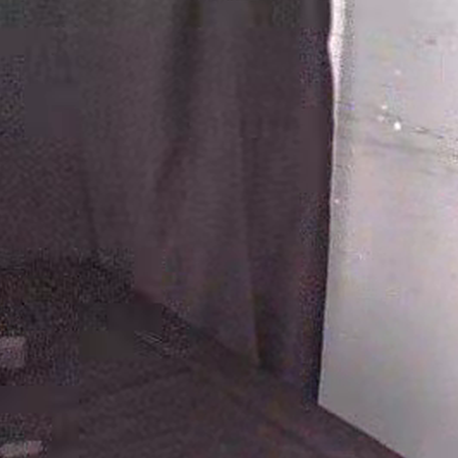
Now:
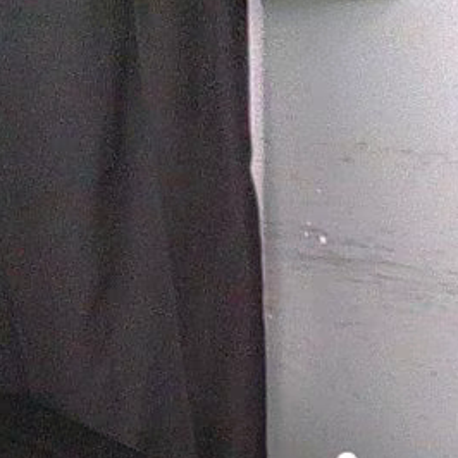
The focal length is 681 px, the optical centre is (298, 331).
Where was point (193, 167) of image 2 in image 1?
[269, 39]
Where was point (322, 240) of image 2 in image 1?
[397, 126]
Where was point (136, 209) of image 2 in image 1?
[209, 81]
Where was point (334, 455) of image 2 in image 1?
[388, 344]
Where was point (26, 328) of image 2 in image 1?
[97, 196]
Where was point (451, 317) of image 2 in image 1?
out of view
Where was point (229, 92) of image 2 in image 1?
out of view
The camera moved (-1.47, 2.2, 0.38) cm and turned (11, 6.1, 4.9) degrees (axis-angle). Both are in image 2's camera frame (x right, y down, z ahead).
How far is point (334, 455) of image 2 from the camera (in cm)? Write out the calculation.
Same point in image 1: (388, 344)
Lens distortion: small
With the camera's turn undone = (388, 344) rotated by (-11, -6.1, -4.9) degrees = (322, 471)
Shift in y = 471 - 455 = 16 px
Pixels from centre = 471 - 331 = 140 px
Depth = (focal length * move down - pixels from centre * move ahead) / shift = (681 * 2.2 - 140 * 0.38) / 16 = (1498.2 - 53.2) / 16 = 1445 / 16 = 90.3 cm
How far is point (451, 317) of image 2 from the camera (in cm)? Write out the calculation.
Same point in image 1: out of view, so can't triangulate
Depth by eye ~ 75.3 cm
